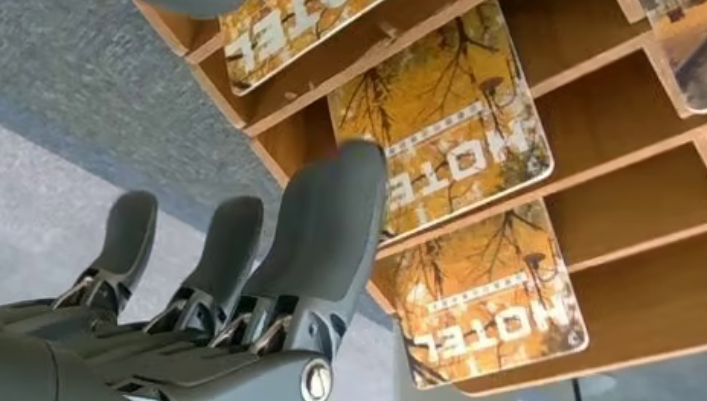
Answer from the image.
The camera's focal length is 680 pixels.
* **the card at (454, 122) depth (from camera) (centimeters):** 17.4
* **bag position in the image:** can't see any bag
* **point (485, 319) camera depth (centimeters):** 20.2
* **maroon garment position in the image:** no maroon garment in view
